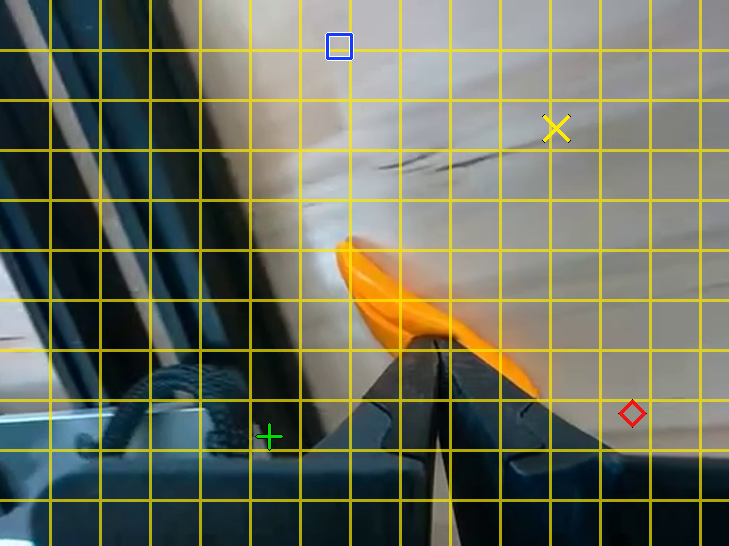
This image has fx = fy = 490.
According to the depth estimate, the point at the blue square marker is 10.4 centimeters from the camera.
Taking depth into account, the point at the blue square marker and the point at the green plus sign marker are 9.5 centimeters apart.
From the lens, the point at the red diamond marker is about 10.1 centimeters away.
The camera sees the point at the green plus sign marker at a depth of 12.9 centimeters.
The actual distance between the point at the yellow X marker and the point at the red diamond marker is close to 6.2 centimeters.
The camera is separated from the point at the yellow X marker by 9.1 centimeters.
